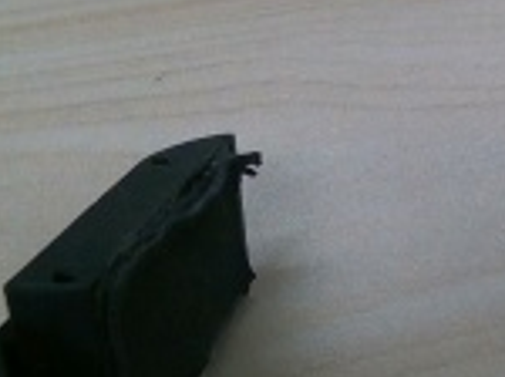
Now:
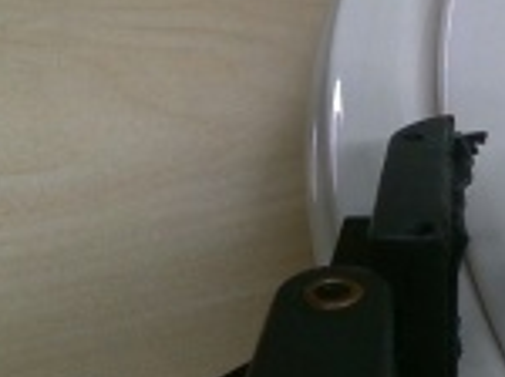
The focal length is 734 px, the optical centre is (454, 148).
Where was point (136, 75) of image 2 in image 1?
out of view
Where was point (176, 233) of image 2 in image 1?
out of view
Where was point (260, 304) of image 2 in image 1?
out of view
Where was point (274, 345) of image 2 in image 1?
on the gripper
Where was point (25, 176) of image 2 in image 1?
out of view
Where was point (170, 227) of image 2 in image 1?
out of view
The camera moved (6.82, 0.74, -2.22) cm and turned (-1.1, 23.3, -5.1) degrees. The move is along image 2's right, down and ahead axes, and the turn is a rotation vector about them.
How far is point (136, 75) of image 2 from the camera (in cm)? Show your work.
Match in image 1: out of view, so can't triangulate
Depth ≈ 15.1 cm
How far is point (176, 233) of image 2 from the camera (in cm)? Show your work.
Match in image 1: out of view, so can't triangulate
Depth ≈ 14.0 cm
